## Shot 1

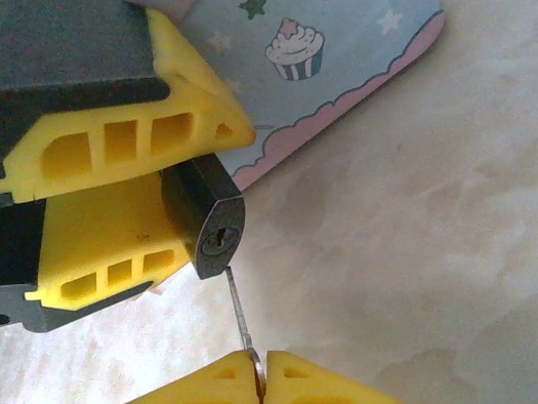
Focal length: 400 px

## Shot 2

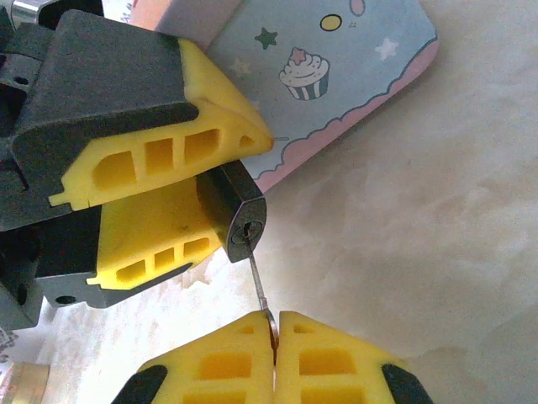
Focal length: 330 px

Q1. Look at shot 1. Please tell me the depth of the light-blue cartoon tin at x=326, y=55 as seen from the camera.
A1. The light-blue cartoon tin at x=326, y=55 sits about 12.1 centimetres away.

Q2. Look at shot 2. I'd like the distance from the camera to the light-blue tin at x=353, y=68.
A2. 11.6 centimetres or so.

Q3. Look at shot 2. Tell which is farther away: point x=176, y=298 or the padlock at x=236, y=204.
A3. That would be point x=176, y=298.

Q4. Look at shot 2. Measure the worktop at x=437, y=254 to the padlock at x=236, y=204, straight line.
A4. roughly 5.8 centimetres

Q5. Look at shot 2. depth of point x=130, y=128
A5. Close to 7.3 centimetres.

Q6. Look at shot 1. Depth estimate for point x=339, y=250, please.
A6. I'd say 12.0 centimetres.

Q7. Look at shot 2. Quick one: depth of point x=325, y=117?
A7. Depth: 12.8 centimetres.

